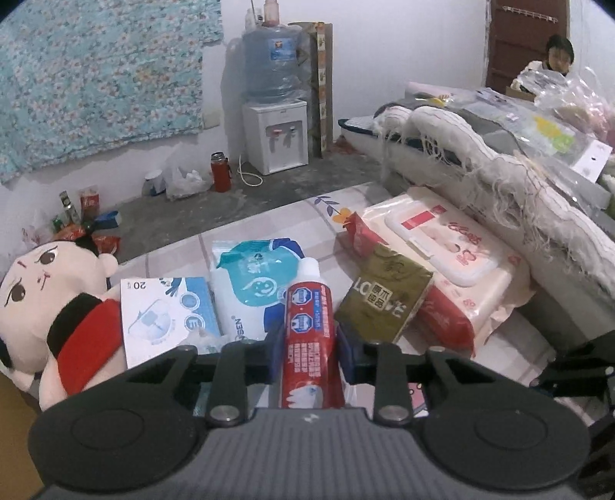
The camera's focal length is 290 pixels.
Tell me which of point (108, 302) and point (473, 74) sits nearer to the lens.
point (108, 302)
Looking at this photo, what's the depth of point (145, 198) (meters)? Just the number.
1.42
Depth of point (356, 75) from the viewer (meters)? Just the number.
1.51
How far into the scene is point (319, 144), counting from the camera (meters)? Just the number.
1.58
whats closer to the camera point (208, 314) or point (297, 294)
point (297, 294)
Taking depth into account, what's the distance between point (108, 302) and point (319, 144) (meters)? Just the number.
1.58
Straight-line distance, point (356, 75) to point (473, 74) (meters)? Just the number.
1.39
